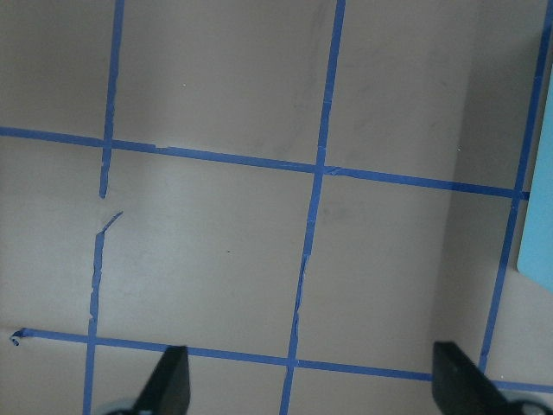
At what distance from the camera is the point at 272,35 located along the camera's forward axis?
1.471ft

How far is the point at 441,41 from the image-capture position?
1.486ft

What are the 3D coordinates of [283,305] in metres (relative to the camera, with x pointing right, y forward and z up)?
(0.003, 0.487, -0.123)

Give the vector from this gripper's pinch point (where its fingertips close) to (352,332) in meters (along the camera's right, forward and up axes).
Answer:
(0.076, 0.334, -0.098)

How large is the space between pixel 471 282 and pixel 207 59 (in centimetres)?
41.0

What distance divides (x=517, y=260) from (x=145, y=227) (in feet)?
1.478

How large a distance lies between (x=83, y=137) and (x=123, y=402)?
32.9cm

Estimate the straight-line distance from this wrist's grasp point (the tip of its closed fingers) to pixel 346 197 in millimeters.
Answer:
327

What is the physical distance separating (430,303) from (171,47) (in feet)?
1.410

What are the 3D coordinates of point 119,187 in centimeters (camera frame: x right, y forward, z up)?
(-18.9, 46.5, 2.0)

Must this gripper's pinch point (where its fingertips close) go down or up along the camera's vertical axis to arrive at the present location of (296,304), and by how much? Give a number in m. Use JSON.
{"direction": "down", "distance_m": 0.062}

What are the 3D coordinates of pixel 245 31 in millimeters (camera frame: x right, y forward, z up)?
(-40, 447, 194)

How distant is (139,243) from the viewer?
1.556ft

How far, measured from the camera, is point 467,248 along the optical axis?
0.483m

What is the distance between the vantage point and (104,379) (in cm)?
49.5

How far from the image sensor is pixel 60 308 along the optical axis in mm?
482

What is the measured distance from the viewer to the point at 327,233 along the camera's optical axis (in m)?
0.477

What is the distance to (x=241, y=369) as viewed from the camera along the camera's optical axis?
19.55 inches

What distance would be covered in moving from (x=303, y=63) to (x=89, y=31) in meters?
0.242

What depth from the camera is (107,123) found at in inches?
17.96

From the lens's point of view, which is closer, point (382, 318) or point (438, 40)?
point (438, 40)

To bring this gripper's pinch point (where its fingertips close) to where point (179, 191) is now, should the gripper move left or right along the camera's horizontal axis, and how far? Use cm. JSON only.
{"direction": "left", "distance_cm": 13.1}

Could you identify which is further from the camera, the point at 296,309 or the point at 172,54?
the point at 296,309

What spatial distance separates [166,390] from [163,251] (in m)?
0.375
